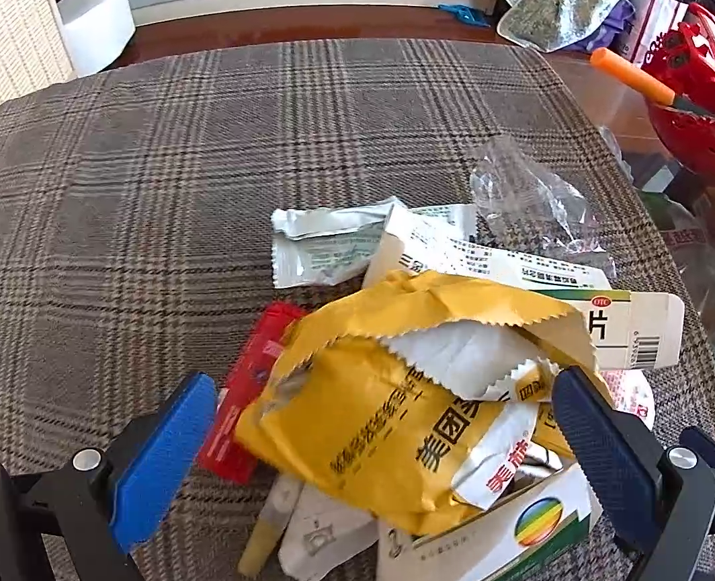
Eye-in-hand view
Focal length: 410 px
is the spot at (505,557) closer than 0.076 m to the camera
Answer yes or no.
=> No
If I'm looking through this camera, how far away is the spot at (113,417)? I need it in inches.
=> About 7.8 in
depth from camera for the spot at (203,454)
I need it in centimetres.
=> About 17.3 cm
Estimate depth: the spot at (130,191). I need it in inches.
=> About 10.7 in
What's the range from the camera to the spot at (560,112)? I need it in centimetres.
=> About 33.3 cm
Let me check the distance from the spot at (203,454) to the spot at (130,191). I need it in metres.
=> About 0.203 m
